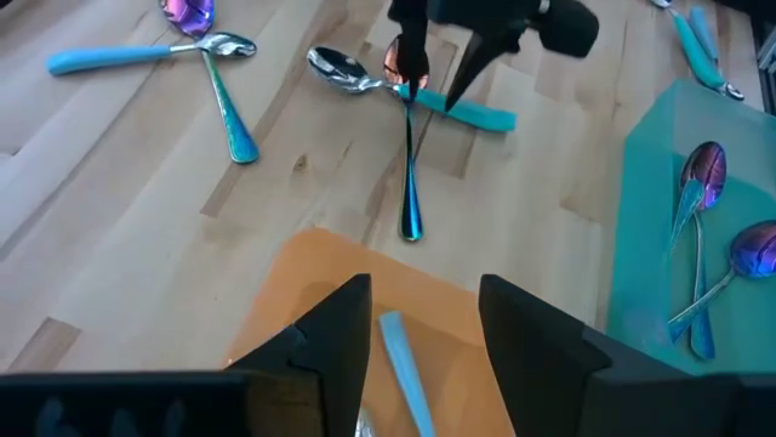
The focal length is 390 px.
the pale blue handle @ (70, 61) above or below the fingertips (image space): above
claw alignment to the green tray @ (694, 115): 27.4 cm to the right, then 2.5 cm up
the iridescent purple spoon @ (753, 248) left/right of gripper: right
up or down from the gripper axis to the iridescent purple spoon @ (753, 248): down
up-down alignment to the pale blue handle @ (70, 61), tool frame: 7.0 cm up
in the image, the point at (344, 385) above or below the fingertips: below
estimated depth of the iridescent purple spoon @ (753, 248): 33.7 cm
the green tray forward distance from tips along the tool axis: 28.2 cm
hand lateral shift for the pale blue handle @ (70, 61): 26.0 cm to the left
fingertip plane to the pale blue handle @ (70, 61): 22.8 cm
